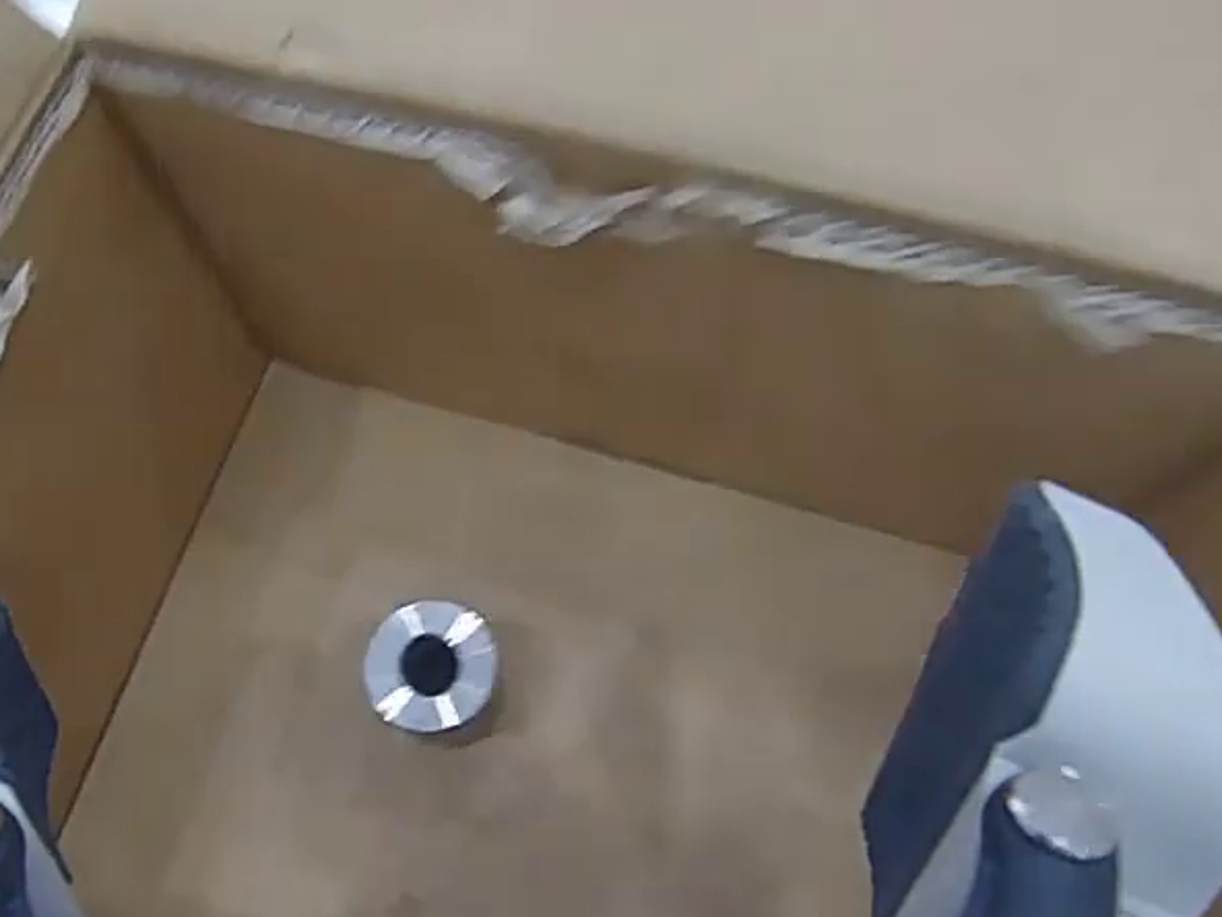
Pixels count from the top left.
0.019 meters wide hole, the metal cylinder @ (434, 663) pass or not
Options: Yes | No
No
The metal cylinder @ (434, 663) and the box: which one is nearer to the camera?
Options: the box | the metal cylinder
the box
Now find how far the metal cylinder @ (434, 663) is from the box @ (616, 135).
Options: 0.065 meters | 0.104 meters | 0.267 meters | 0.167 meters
0.167 meters
